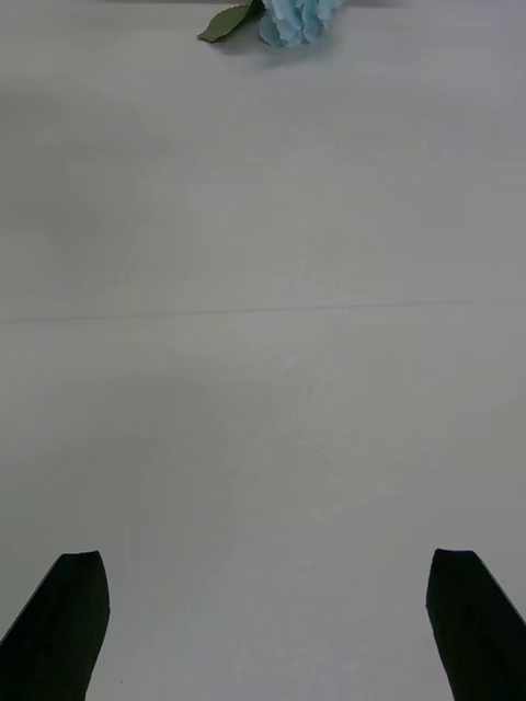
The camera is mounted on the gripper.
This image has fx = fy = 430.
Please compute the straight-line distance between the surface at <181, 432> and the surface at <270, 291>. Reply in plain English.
Straight-line distance, the surface at <181, 432> to the surface at <270, 291>: 149 mm.
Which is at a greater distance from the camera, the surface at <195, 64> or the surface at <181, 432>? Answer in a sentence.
In terms of distance to the camera, between the surface at <195, 64> and the surface at <181, 432> the larger belongs to the surface at <195, 64>.
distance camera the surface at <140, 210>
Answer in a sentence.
The surface at <140, 210> lies at roughly 423 mm from the camera.
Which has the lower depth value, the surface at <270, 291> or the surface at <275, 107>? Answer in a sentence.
Of the surface at <270, 291> and the surface at <275, 107>, the camera is closer to the surface at <270, 291>.
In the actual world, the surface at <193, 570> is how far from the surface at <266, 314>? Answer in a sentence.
The straight-line distance between the surface at <193, 570> and the surface at <266, 314> is 216 mm.
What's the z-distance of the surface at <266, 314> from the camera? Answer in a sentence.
From the viewpoint of this photo, the surface at <266, 314> is 390 mm away.
